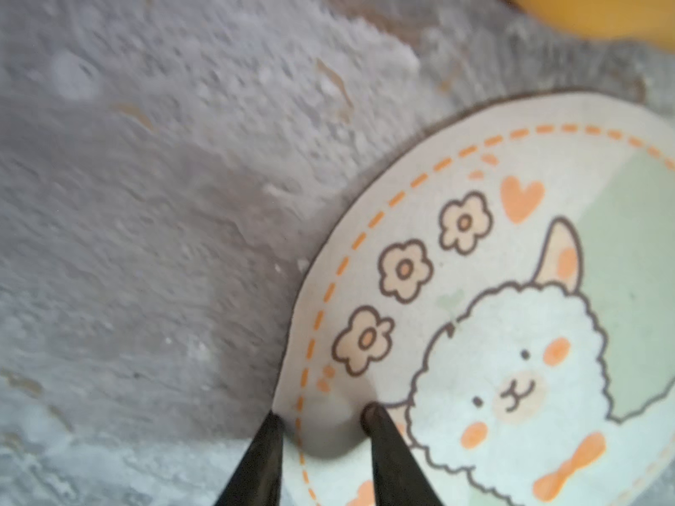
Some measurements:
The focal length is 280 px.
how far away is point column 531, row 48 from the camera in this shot 7.6 cm
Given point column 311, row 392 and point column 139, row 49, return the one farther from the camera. Point column 311, row 392
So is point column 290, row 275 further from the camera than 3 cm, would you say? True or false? True
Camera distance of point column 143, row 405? 8.5 cm
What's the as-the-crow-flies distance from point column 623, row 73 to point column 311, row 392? 12.5 cm
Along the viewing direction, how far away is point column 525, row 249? 8.9 cm
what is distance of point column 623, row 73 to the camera 8.1 cm
